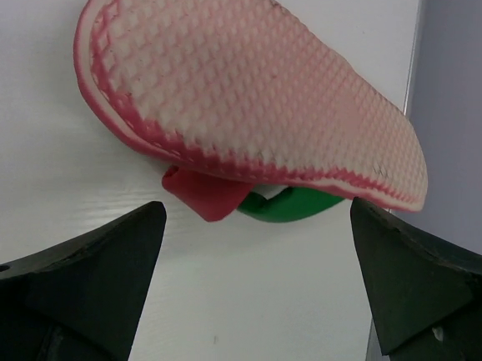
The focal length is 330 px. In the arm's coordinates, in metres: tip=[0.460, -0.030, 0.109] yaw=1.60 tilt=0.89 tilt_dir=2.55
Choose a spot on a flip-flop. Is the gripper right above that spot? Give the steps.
Flip-flop: at (195, 67)
Where the gripper would land: (225, 191)
Offset right in the picture ≈ -0.020 m
Offset up in the picture ≈ 0.062 m
Picture right, in the arm's axes = (cos(yaw), sin(yaw)) = (cos(1.60), sin(1.60)) = (-0.029, 1.000)
Picture up, in the arm's axes = (-sin(yaw), cos(yaw)) = (-1.000, -0.029)
Move = offset right × picture right + offset up × picture up = -0.020 × (-0.029, 1.000) + 0.062 × (-1.000, -0.029) = (-0.061, -0.022) m
New position = tip + move = (0.460, -0.030) + (-0.061, -0.022) = (0.399, -0.052) m
Distance to move = √((-0.061)² + (-0.022)²) = 0.065 m
Lined up (within 0.02 m)? 0.065 ≥ 0.02, so no
